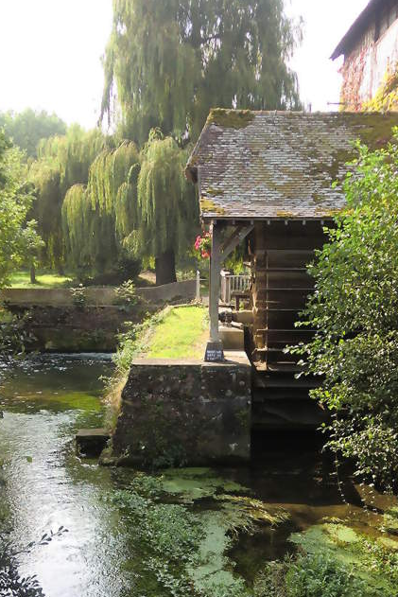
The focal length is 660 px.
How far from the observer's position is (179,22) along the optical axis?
61.8 ft

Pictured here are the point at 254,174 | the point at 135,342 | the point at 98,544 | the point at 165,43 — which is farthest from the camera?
the point at 165,43

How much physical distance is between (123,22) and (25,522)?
15.5 m

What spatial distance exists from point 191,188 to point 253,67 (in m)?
3.96

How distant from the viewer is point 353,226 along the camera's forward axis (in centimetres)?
662

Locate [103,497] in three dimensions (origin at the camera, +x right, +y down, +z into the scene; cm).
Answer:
(-113, 235, 774)

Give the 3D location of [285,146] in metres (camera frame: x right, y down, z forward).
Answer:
(1.44, -2.50, 10.84)

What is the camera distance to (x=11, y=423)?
11.1m

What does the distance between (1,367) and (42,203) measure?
17.6m

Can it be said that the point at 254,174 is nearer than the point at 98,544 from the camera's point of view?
No

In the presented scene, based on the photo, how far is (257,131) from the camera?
36.7 ft

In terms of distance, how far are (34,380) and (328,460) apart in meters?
7.84

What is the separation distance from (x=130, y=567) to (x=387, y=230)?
4031 mm

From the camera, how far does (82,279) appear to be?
22.5 m

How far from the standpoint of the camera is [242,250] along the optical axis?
16.0 meters

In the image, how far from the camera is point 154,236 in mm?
18286

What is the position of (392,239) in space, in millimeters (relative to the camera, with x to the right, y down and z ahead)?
(1908, -576, 6401)

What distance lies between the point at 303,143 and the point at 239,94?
8089 mm

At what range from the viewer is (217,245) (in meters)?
9.19

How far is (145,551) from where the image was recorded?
6351mm

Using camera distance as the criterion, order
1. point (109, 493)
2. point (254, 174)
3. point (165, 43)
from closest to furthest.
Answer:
point (109, 493), point (254, 174), point (165, 43)

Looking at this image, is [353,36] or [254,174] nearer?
[254,174]

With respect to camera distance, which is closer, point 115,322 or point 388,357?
point 388,357
